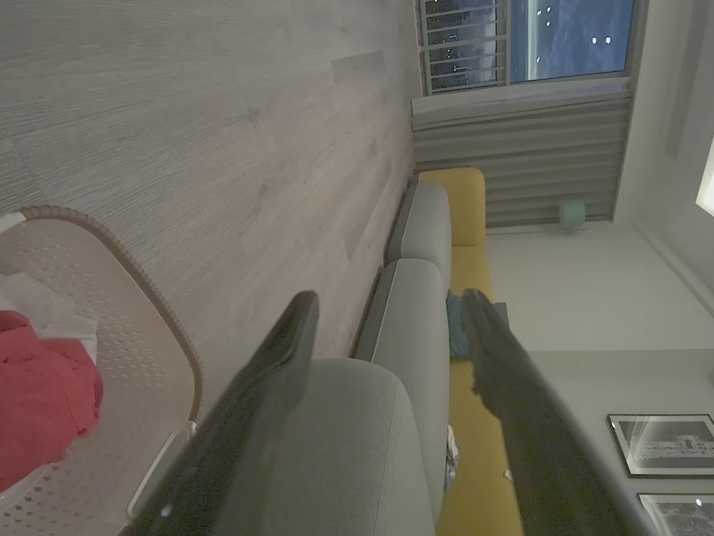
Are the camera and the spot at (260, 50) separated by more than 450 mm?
yes
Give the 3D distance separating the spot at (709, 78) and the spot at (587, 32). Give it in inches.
43.3 in
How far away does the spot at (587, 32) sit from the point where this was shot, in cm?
298.3 cm
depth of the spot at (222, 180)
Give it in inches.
30.4 in
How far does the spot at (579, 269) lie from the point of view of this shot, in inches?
118.3 in
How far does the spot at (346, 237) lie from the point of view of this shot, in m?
1.520 m
